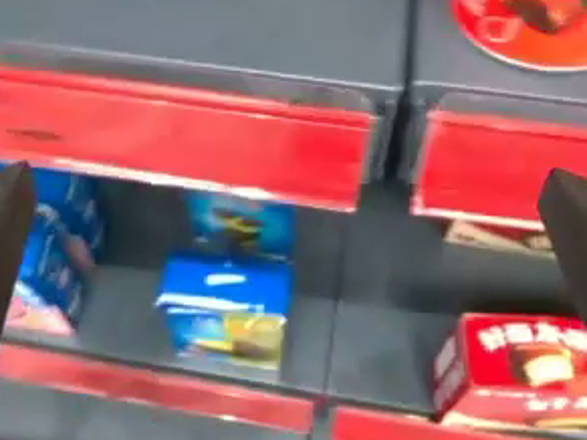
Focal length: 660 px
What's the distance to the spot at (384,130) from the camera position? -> Approximately 23 centimeters.
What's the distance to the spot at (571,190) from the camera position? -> Approximately 12 centimeters.
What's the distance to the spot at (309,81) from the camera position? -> Approximately 23 centimeters.
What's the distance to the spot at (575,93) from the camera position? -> Approximately 22 centimeters.
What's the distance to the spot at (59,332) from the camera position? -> Approximately 55 centimeters.
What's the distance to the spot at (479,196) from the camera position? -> Approximately 24 centimeters.
